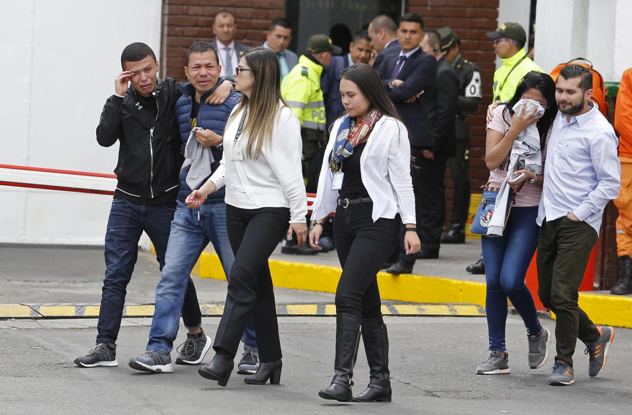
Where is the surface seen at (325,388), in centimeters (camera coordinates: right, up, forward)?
(6, -104, 1196)

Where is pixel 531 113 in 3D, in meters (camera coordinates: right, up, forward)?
(1.32, 0.57, 12.70)

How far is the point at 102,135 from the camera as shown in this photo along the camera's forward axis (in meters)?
12.6

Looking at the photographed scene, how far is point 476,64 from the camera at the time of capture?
25359 mm

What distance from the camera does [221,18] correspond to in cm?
2370

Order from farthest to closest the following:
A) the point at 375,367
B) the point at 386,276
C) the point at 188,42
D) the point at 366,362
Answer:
1. the point at 188,42
2. the point at 386,276
3. the point at 366,362
4. the point at 375,367

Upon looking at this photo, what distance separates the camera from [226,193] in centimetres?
1200

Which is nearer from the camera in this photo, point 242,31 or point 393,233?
point 393,233

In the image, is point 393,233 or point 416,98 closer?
point 393,233

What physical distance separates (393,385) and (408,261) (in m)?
6.65

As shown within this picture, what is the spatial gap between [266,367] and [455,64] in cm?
1275

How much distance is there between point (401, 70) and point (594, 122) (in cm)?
702

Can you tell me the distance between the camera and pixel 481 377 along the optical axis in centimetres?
1308

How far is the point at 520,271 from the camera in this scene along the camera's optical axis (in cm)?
1287

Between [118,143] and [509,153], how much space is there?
11337 millimetres

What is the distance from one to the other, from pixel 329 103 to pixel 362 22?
4639 millimetres

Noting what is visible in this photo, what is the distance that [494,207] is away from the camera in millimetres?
12977

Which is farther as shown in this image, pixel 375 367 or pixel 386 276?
pixel 386 276

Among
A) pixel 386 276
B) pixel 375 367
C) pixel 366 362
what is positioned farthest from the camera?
pixel 386 276

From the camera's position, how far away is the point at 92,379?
1179 cm

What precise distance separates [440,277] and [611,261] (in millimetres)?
1678

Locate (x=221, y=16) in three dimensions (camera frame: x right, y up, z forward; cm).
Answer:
(-108, 218, 2372)

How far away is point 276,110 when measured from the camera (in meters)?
11.8
